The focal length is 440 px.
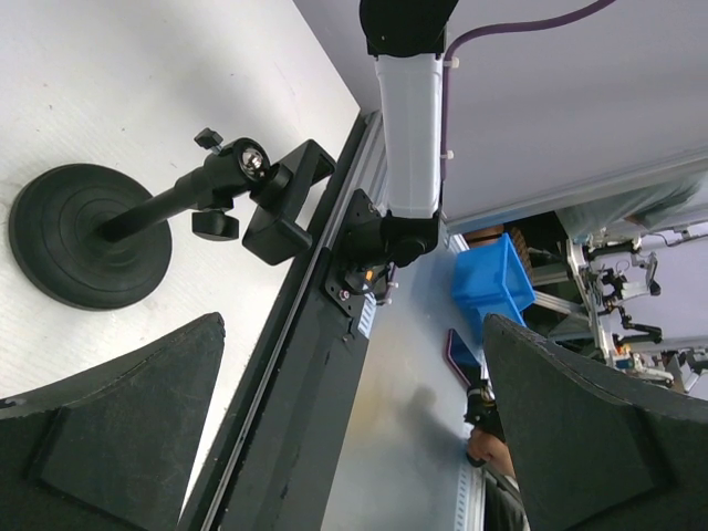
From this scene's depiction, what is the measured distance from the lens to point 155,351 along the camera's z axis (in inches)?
4.14

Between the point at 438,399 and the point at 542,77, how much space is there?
548mm

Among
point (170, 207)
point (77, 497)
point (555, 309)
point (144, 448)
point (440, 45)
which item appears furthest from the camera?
point (555, 309)

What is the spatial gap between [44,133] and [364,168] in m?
0.451

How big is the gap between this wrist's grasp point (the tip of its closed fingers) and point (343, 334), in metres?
0.407

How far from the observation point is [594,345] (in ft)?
10.193

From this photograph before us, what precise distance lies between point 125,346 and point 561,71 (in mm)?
694

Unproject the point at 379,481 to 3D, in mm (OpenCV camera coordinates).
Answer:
(29, 270, 558)

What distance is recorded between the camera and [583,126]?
716 millimetres

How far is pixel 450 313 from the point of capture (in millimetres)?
858

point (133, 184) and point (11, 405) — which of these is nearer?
point (11, 405)

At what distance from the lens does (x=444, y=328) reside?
82.0 centimetres

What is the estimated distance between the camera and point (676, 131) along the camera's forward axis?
0.688 meters

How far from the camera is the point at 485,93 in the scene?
2.330ft

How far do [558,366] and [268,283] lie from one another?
15.73 inches

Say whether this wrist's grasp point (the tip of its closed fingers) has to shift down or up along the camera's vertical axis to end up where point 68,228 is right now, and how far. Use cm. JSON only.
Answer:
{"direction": "up", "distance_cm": 4.8}

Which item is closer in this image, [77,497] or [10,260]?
[77,497]

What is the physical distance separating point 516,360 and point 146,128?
0.381m

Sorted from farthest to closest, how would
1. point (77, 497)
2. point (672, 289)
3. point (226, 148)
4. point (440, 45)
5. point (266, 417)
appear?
point (672, 289) → point (266, 417) → point (440, 45) → point (226, 148) → point (77, 497)

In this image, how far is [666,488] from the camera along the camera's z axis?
61mm

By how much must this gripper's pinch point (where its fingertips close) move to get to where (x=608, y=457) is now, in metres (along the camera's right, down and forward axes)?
(0.045, 0.015, -0.075)

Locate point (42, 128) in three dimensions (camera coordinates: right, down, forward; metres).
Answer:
(-0.228, -0.104, 0.311)

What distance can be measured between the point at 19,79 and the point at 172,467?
0.334 metres

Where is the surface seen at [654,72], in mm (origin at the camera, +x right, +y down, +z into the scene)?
(438, -295, 632)

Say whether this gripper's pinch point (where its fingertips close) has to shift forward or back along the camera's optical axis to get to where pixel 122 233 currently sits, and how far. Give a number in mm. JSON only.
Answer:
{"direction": "forward", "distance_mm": 157}

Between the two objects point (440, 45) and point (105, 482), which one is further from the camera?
point (440, 45)

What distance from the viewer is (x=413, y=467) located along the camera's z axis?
24.93 inches
